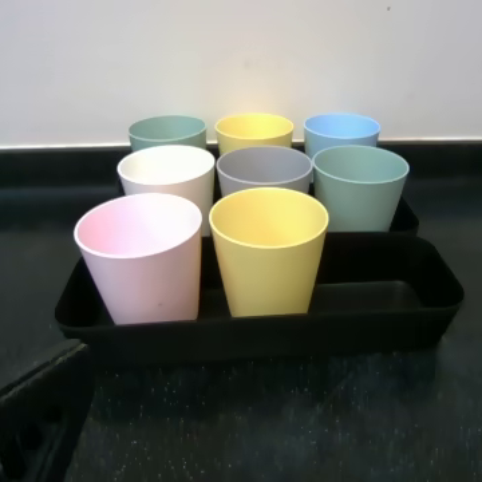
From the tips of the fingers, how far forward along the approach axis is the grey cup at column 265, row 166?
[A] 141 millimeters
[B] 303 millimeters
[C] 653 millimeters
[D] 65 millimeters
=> B
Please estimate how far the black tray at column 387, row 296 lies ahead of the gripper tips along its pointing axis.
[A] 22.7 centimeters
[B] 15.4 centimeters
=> A
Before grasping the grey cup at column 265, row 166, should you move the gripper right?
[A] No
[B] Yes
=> A
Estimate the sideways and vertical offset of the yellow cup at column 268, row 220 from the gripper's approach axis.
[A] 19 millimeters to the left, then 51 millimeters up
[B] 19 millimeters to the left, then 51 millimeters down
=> B
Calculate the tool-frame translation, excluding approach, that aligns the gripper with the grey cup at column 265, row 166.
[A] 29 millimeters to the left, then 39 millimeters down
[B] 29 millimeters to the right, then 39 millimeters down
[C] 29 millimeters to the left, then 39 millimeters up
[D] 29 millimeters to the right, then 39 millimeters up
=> A
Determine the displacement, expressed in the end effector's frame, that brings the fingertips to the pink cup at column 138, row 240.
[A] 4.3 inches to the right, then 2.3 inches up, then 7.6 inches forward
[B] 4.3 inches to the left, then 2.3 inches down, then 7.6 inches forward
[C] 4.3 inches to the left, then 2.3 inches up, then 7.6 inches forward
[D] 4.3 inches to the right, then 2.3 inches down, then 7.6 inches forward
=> B
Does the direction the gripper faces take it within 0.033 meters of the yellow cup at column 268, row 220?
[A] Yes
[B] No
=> B
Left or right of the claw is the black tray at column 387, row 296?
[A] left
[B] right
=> B
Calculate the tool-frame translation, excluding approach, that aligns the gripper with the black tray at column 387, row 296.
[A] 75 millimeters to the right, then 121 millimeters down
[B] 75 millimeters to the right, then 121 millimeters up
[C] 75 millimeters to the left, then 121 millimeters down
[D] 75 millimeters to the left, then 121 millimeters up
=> A
